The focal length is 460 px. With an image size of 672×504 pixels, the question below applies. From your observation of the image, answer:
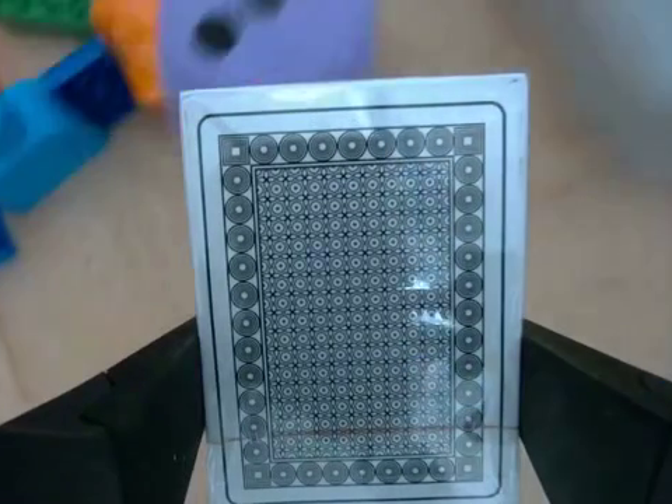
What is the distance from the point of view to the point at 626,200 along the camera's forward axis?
0.231m

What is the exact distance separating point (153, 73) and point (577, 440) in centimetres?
20.9

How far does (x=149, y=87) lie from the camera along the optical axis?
204 mm

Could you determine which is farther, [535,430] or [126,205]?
[126,205]

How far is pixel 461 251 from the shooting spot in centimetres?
8.9

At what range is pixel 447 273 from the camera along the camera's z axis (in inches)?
3.51

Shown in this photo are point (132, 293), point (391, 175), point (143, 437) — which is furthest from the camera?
point (132, 293)

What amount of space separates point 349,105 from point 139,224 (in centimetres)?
18.2

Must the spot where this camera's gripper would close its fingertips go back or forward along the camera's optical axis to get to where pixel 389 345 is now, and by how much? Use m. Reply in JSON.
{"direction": "back", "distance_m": 0.019}

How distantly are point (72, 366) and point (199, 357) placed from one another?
18.1cm

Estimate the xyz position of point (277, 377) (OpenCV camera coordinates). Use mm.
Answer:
(-12, 25, 90)

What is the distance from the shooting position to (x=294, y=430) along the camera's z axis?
91 mm

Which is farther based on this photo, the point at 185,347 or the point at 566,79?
the point at 566,79

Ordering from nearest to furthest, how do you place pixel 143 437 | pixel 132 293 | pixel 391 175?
pixel 143 437 → pixel 391 175 → pixel 132 293

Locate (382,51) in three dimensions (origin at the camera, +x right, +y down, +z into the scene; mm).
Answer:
(24, -105, 239)

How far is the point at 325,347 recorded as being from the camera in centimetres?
9.0

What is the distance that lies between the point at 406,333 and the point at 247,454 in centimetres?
4.1

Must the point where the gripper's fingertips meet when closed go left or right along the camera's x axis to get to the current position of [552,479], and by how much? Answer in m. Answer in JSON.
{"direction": "right", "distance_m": 0.035}

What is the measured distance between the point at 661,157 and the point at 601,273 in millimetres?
64

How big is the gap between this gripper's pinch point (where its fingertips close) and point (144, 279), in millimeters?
158

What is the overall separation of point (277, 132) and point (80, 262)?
194mm

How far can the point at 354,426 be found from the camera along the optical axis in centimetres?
9.2

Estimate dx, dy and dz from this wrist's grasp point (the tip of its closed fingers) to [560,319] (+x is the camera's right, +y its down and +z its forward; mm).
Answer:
(105, 14, 116)

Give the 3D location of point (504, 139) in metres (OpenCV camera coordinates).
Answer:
(0.031, -0.021, 0.087)

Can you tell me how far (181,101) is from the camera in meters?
0.083

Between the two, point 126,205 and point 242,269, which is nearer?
point 242,269

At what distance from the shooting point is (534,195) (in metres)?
0.231
